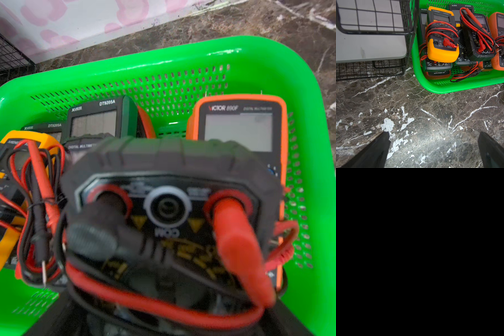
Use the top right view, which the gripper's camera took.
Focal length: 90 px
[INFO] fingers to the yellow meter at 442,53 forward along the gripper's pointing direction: 13 cm
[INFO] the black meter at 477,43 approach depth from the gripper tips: 18 cm
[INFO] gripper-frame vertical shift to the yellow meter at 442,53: up: 5 cm
